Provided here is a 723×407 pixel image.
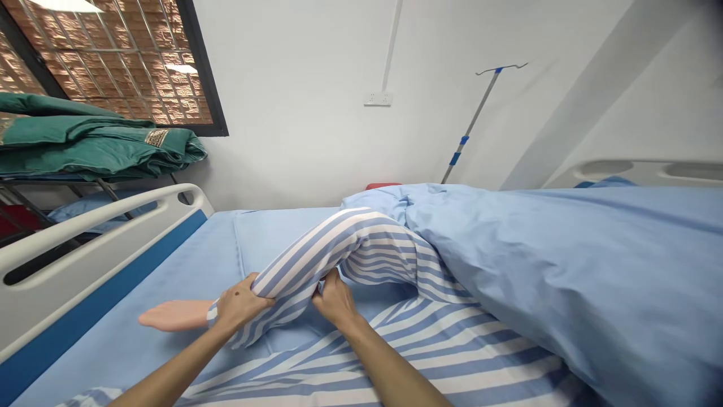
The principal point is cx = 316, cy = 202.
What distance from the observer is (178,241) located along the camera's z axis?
694 mm

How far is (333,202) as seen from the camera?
4.341 feet

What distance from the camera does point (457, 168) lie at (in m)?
1.21

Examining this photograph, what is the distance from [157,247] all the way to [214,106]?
1090 mm

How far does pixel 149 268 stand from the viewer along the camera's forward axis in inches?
21.84

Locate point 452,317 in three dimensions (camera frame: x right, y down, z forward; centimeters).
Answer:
(26.6, 29.7, 34.2)

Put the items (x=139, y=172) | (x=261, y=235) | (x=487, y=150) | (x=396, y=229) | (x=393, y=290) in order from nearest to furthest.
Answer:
(x=396, y=229)
(x=393, y=290)
(x=261, y=235)
(x=139, y=172)
(x=487, y=150)

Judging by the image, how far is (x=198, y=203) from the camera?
859 mm

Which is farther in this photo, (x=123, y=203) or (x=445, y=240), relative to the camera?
(x=123, y=203)

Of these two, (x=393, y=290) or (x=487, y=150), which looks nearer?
(x=393, y=290)

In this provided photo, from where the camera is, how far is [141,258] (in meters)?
0.53

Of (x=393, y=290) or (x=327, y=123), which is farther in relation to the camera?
(x=327, y=123)

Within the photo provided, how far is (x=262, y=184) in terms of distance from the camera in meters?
1.26

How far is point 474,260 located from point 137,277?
2.767 ft

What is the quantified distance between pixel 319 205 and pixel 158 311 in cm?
106.6

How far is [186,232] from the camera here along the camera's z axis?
74.1 cm

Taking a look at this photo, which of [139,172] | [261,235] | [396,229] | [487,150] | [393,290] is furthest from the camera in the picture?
[487,150]

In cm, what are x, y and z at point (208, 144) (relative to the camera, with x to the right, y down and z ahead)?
(-73.3, -52.4, 118.9)

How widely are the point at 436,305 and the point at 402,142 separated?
122.5 cm

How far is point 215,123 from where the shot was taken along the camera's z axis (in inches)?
44.96

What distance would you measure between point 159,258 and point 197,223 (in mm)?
255

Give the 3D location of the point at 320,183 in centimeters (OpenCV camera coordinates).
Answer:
(3.0, -17.8, 121.5)

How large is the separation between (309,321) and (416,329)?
0.735ft
